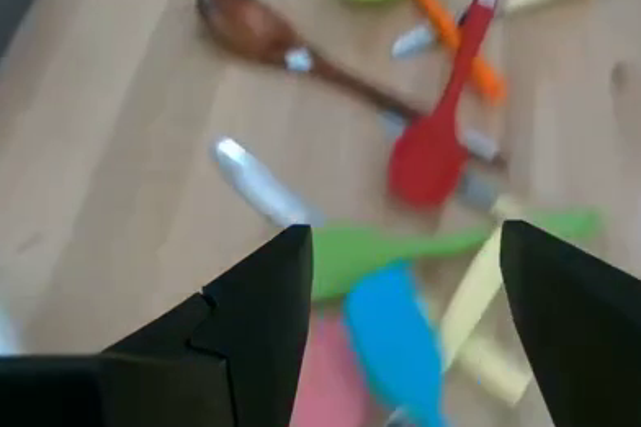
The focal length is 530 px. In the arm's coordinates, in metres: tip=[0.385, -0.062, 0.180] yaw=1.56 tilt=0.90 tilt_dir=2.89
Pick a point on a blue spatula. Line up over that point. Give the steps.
Blue spatula: pixel (398, 337)
Where the gripper would land: (270, 360)
Gap right in the image ≈ 0.054 m
Gap up in the image ≈ 0.008 m
Image right, in the arm's axes = (cos(yaw), sin(yaw)) = (cos(1.56), sin(1.56)) = (0.011, 1.000)
Image up, in the arm's axes = (-sin(yaw), cos(yaw)) = (-1.000, 0.011)
Move = gap right · image right + gap up · image up = 0.054 · (0.011, 1.000) + 0.008 · (-1.000, 0.011) = (-0.007, 0.054) m
New position = tip + move = (0.385, -0.062) + (-0.007, 0.054) = (0.378, -0.008) m
Distance to move = √((-0.007)² + 0.054²) = 0.054 m
Lined up already (within 0.02 m)? 0.054 ≥ 0.02, so no
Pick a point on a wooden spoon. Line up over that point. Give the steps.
Wooden spoon: pixel (268, 28)
Where the gripper would land: (270, 360)
Gap right in the image ≈ -0.019 m
Gap up in the image ≈ 0.196 m
Image right, in the arm's axes = (cos(yaw), sin(yaw)) = (cos(1.56), sin(1.56)) = (0.011, 1.000)
Image up, in the arm's axes = (-sin(yaw), cos(yaw)) = (-1.000, 0.011)
Move = gap right · image right + gap up · image up = -0.019 · (0.011, 1.000) + 0.196 · (-1.000, 0.011) = (-0.196, -0.017) m
New position = tip + move = (0.385, -0.062) + (-0.196, -0.017) = (0.189, -0.079) m
Distance to move = √((-0.196)² + (-0.017)²) = 0.197 m
Lined up already (within 0.02 m)? 0.197 ≥ 0.02, so no
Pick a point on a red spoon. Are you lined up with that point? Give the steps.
Red spoon: pixel (440, 143)
Where the gripper would land: (270, 360)
Gap right in the image ≈ 0.090 m
Gap up in the image ≈ 0.124 m
Image right, in the arm's axes = (cos(yaw), sin(yaw)) = (cos(1.56), sin(1.56)) = (0.011, 1.000)
Image up, in the arm's axes = (-sin(yaw), cos(yaw)) = (-1.000, 0.011)
Move = gap right · image right + gap up · image up = 0.090 · (0.011, 1.000) + 0.124 · (-1.000, 0.011) = (-0.123, 0.091) m
New position = tip + move = (0.385, -0.062) + (-0.123, 0.091) = (0.262, 0.029) m
Distance to move = √((-0.123)² + 0.091²) = 0.153 m
Lined up (within 0.02 m)? 0.153 ≥ 0.02, so no
